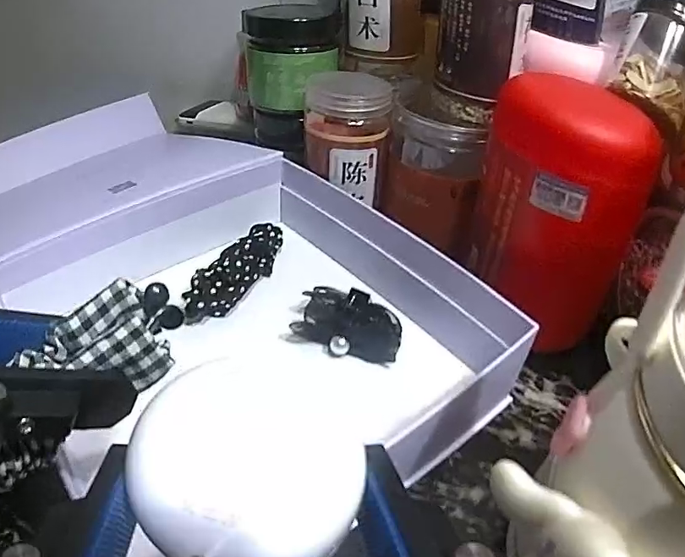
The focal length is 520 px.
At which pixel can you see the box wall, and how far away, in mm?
[445,344], 310 mm

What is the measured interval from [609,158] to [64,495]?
31.9cm

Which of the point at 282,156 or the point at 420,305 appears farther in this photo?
the point at 282,156

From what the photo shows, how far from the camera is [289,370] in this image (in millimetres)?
108

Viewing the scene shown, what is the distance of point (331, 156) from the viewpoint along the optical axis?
0.343 m

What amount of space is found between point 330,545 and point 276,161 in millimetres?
317

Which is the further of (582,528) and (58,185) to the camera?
(58,185)

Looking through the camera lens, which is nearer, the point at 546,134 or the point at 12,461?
the point at 12,461

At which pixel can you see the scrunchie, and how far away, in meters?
(115, 336), 0.139 meters

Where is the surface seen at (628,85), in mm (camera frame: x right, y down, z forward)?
(179, -117, 268)

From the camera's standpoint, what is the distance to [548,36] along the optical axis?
1.025ft

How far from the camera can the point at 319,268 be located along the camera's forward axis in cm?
36.3

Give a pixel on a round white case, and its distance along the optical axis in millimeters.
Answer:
[246, 471], 89 millimeters

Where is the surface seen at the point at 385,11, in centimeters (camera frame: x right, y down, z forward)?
(3.8, -19.1, 34.0)

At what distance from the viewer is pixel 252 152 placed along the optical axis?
38.4 centimetres

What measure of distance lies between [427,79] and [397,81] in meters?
0.024

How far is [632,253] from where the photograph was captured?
285mm

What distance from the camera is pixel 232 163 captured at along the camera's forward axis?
35.9cm

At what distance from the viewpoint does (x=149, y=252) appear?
334 mm

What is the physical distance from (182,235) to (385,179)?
148 mm
